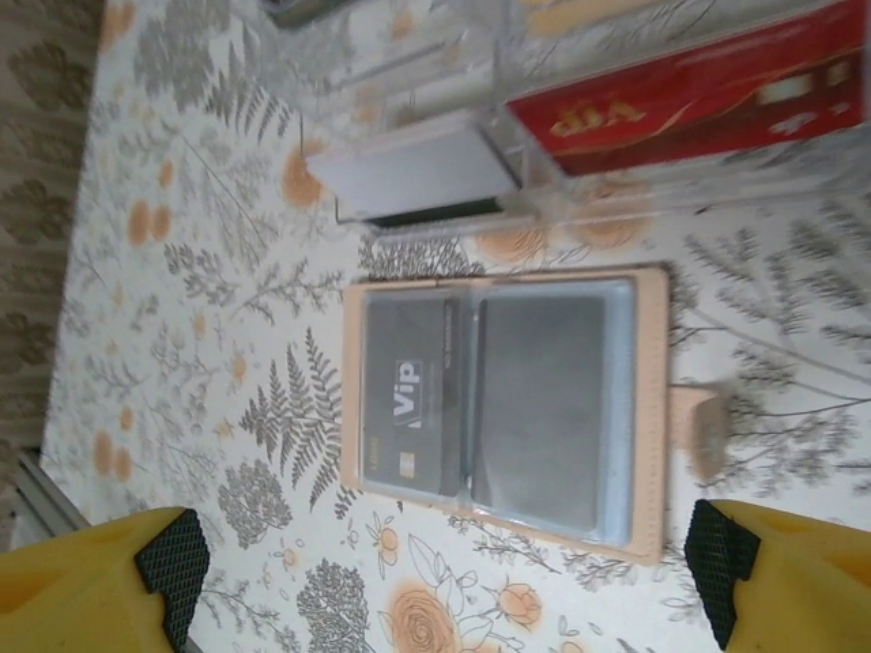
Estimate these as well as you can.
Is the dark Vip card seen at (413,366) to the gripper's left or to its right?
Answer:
left
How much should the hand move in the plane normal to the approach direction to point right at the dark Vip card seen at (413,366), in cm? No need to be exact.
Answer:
1 centimeter to the left / 5 centimeters down
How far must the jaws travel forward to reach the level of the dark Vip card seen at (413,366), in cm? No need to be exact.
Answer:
14 centimeters
